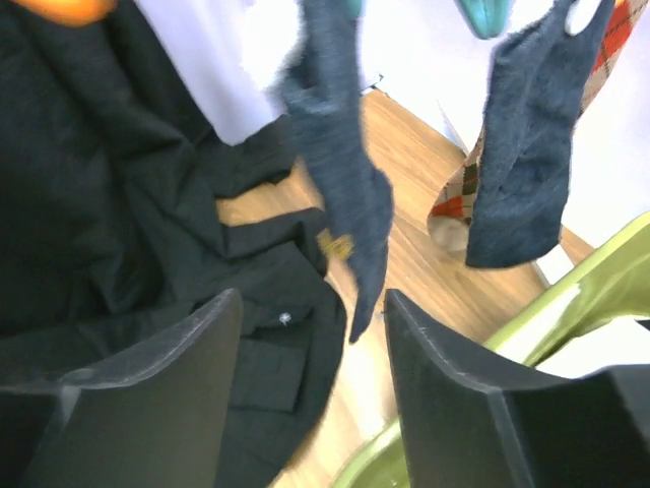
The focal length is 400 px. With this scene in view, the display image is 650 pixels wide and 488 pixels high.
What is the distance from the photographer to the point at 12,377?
12.29 inches

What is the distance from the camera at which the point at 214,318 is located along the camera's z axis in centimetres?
11.4

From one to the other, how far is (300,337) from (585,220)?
361mm

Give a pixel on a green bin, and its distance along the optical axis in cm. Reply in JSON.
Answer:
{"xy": [599, 296], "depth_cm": 32.7}

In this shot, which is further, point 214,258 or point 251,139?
point 251,139

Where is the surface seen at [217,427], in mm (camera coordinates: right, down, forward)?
(-32, 53, 116)

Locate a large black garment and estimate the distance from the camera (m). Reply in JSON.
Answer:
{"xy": [102, 202], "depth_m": 0.409}

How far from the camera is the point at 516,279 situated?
43.9 centimetres

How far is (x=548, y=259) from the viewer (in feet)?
1.401

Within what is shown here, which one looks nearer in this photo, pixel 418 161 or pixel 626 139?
pixel 626 139

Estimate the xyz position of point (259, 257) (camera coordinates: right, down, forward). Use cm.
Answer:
(-8.3, 1.4, 48.8)

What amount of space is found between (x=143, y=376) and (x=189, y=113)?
1.875 feet

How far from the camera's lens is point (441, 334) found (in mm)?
97

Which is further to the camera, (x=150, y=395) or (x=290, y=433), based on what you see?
(x=290, y=433)

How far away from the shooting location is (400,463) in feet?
0.891

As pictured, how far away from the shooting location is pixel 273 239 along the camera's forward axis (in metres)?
0.489

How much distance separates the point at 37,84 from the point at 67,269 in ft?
0.569

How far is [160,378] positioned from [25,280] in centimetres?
36.2

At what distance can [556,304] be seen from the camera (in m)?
0.262

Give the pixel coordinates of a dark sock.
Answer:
(340, 173)
